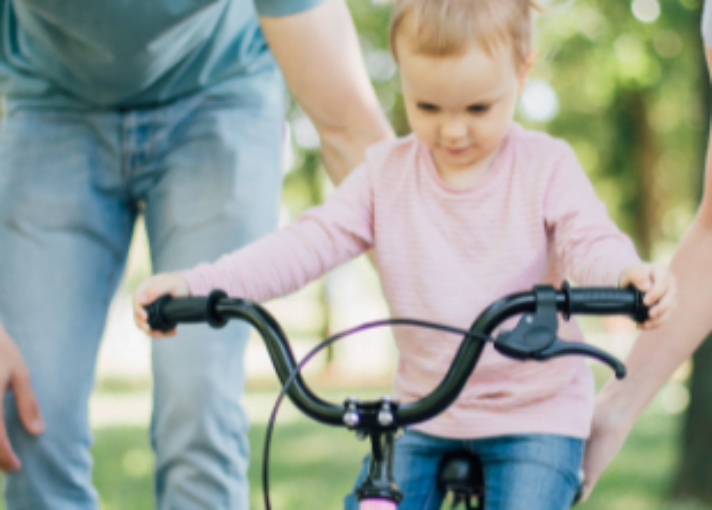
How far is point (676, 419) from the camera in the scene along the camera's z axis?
44.3 feet

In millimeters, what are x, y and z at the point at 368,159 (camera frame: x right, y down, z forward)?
(24, -172, 2546)

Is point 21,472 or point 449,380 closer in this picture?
point 449,380

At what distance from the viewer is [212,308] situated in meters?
2.16

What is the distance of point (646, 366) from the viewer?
8.75 feet

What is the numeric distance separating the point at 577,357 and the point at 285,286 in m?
0.51

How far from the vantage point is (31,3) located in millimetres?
2982

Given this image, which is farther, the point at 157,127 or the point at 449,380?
the point at 157,127

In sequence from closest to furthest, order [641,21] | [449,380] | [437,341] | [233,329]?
[449,380]
[437,341]
[233,329]
[641,21]

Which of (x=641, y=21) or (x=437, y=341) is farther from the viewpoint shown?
(x=641, y=21)

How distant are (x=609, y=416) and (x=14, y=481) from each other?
4.00ft

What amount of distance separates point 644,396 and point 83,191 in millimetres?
1271

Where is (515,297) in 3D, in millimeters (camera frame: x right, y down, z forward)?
(232, 62, 2040)

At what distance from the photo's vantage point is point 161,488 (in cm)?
285

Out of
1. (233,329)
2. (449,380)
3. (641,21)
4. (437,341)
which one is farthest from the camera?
(641,21)

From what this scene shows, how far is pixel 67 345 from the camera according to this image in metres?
2.99

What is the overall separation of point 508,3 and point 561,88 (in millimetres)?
23739

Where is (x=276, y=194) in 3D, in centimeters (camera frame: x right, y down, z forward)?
(-17, -13, 309)

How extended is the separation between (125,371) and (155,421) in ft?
78.4

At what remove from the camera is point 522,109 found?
24843 mm

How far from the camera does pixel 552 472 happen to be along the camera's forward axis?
2.34 metres

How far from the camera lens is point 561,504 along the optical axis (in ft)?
7.68

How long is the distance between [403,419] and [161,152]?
49.8 inches
